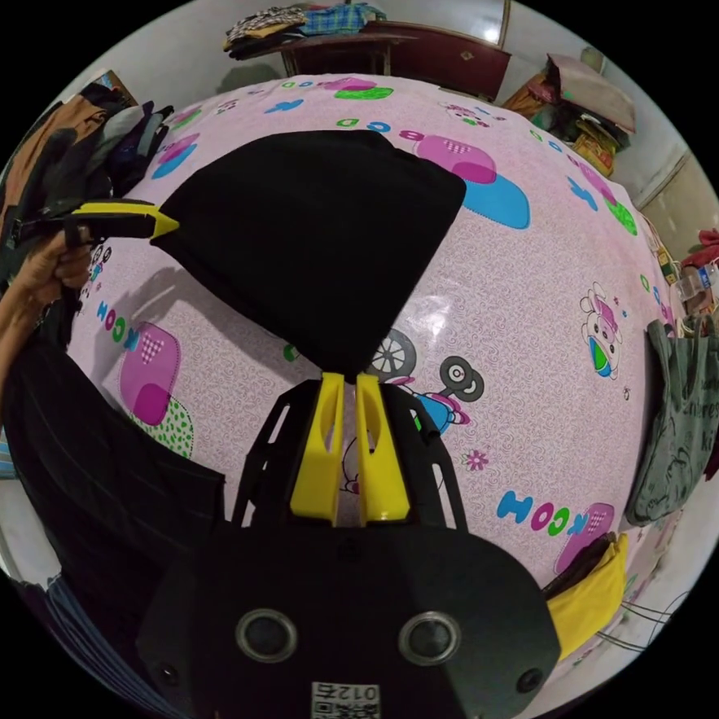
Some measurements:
I'd like the distance from the camera to the spot at x=492, y=464.
Approximately 22.0 cm.

Does the spot at x=190, y=295 lie farther from the camera than the spot at x=498, y=507? Answer yes or no.
Yes

closest to cam between the spot at x=495, y=388 and the spot at x=459, y=219?
the spot at x=495, y=388

How far is the spot at x=473, y=470 from where the picture was taken?
Estimated at 22.0 cm.

Report the point-to-point distance between the spot at x=473, y=470 and the spot at x=459, y=219.
Approximately 31.9 cm.

What's the straight distance from the spot at x=492, y=464 over to the spot at x=190, y=295?
Looks like 44.7 cm.

Tell me the distance between the camera and the spot at x=217, y=463.
The depth is 22.8 cm.

